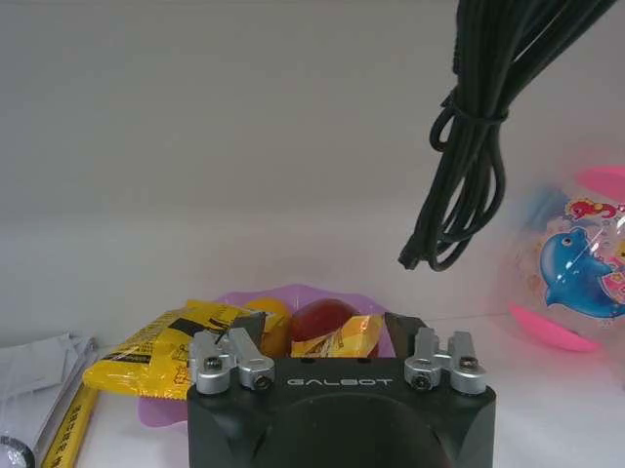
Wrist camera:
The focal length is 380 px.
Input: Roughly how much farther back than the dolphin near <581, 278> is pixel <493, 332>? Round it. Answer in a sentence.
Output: Pixel <493, 332> sits deeper in the scene than the dolphin near <581, 278>, by 0.09 metres.
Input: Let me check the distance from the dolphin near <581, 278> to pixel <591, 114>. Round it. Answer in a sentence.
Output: From the dolphin near <581, 278> to pixel <591, 114> it is 0.18 metres.
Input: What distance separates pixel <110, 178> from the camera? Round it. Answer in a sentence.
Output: The z-distance from the camera to pixel <110, 178> is 0.35 metres.
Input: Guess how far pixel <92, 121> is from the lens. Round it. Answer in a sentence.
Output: The depth at pixel <92, 121> is 0.34 metres.
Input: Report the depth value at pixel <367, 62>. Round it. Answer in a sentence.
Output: Looking through the camera, pixel <367, 62> is about 0.35 metres away.
